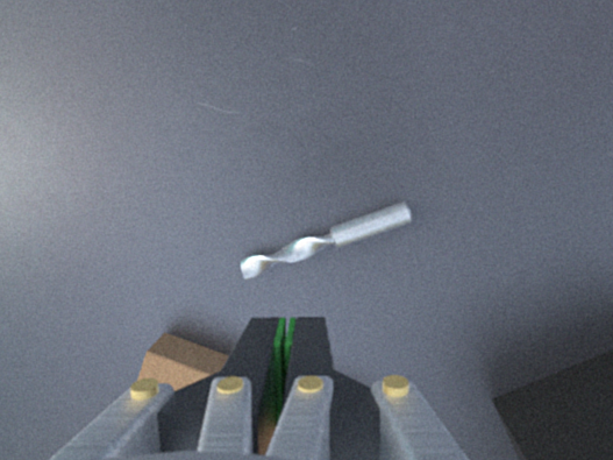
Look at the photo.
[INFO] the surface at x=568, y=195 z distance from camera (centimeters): 22.3
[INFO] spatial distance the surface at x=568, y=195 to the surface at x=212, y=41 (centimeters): 19.5
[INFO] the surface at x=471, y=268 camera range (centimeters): 23.5
